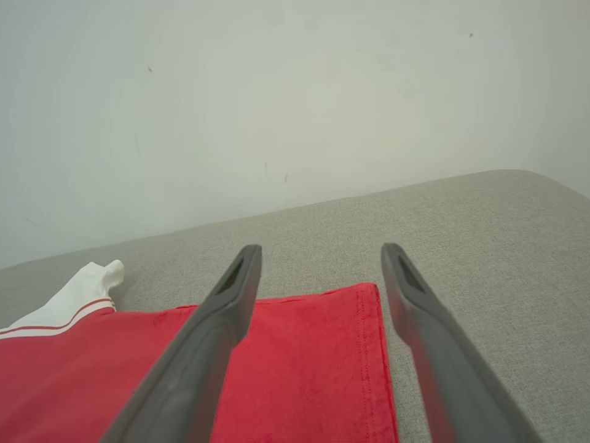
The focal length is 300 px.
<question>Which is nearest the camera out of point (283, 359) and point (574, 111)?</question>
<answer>point (283, 359)</answer>
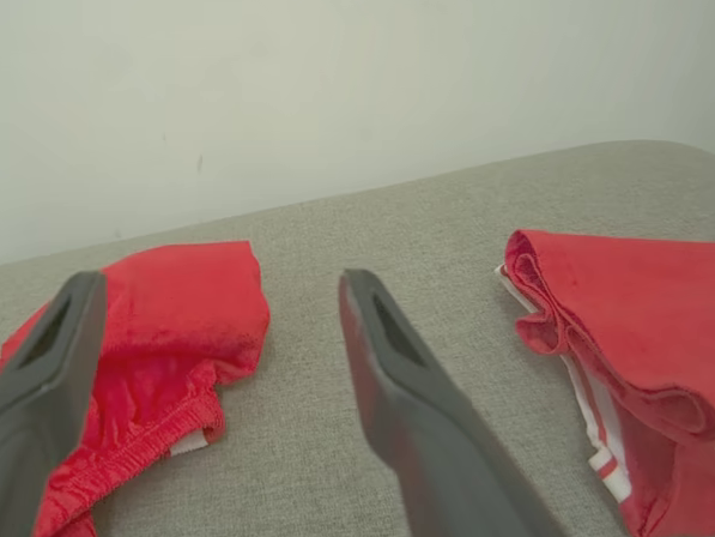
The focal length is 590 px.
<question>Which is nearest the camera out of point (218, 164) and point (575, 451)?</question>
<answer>point (575, 451)</answer>
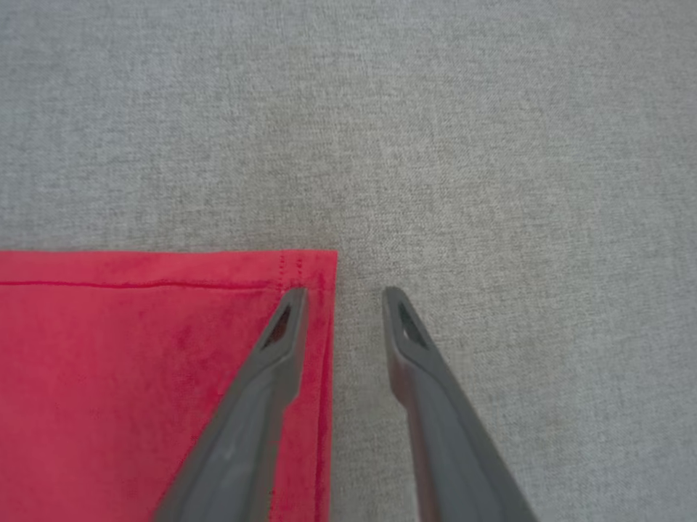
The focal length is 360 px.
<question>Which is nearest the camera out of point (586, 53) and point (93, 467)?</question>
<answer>point (93, 467)</answer>
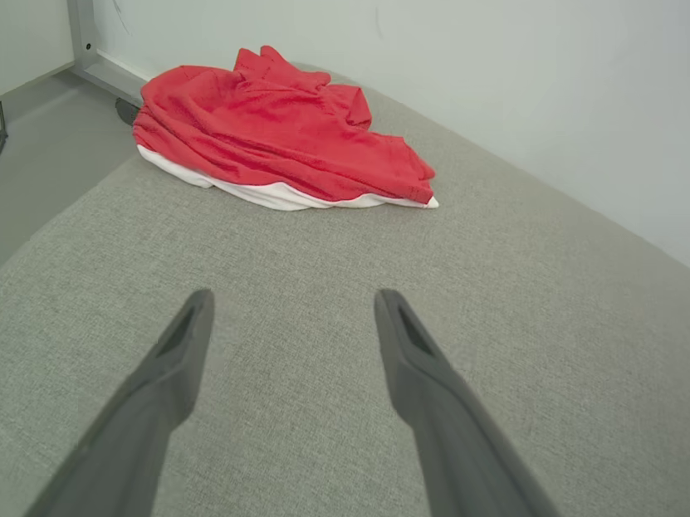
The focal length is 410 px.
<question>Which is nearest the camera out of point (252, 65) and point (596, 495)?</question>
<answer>point (596, 495)</answer>
